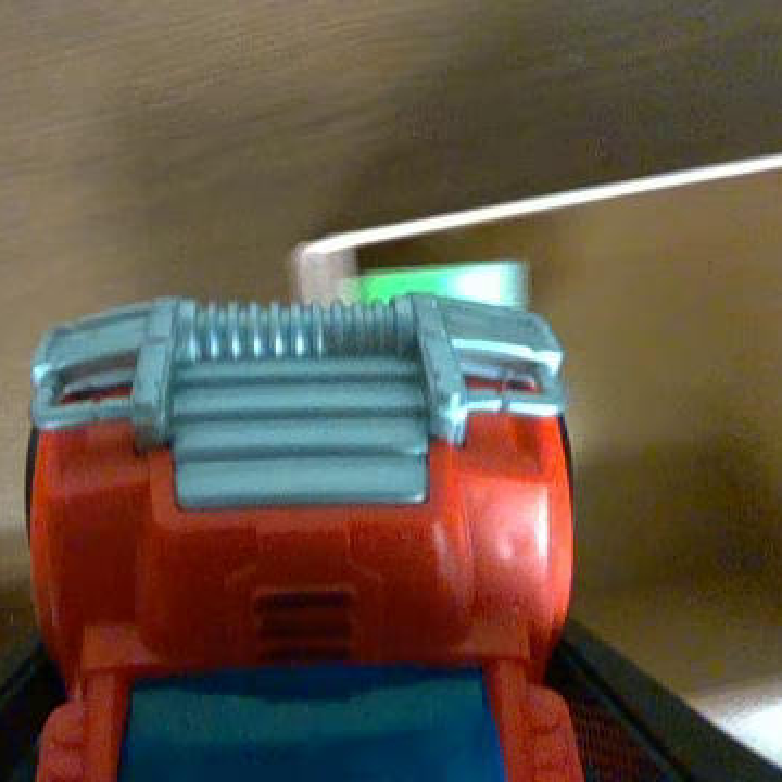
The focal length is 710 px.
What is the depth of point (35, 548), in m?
0.073
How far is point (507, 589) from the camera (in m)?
0.074
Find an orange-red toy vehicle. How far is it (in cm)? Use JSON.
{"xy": [300, 524], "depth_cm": 6.8}
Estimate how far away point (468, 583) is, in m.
0.071
